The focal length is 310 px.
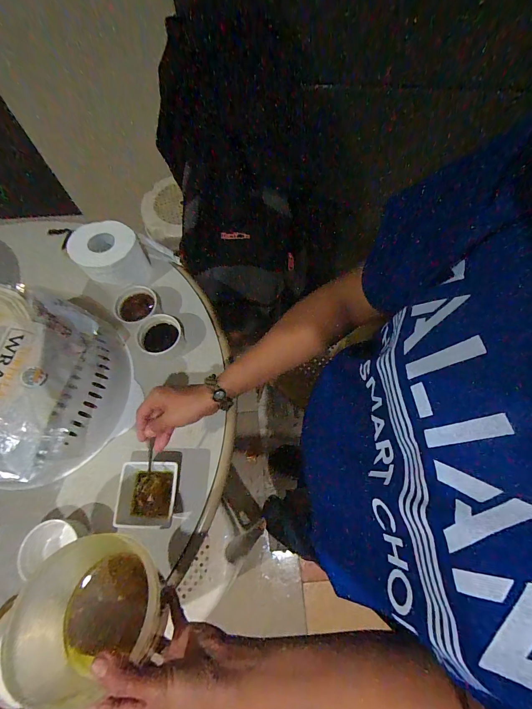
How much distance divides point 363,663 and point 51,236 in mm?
846

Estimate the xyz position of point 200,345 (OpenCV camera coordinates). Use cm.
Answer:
(-12.1, -1.7, 57.1)

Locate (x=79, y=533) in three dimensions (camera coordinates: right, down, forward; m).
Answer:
(-0.278, 0.267, 0.461)

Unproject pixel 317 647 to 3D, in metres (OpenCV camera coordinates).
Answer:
(0.046, 0.264, 0.278)

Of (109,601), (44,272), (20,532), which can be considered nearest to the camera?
(109,601)

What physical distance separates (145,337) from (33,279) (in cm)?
27.9

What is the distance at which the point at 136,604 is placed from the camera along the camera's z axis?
0.351 metres

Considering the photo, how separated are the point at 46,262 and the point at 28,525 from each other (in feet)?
1.595

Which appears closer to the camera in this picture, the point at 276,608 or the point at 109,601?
the point at 109,601

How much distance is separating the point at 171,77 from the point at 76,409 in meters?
0.430

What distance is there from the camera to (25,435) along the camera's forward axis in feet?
1.222

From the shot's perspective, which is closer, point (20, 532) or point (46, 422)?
point (46, 422)

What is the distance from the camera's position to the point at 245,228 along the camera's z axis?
0.605 m

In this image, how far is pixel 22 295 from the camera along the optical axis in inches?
16.99

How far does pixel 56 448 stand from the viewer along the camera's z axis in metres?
0.388

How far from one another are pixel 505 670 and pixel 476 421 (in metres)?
0.112

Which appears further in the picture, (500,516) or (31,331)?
(31,331)

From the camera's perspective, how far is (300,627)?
0.995 metres

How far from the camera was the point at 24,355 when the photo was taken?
1.279 ft

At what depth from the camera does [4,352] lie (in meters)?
0.389

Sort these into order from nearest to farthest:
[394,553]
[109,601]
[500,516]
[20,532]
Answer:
[500,516] < [394,553] < [109,601] < [20,532]

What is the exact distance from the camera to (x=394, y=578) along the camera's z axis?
0.693 ft

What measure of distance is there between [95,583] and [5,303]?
0.369 m
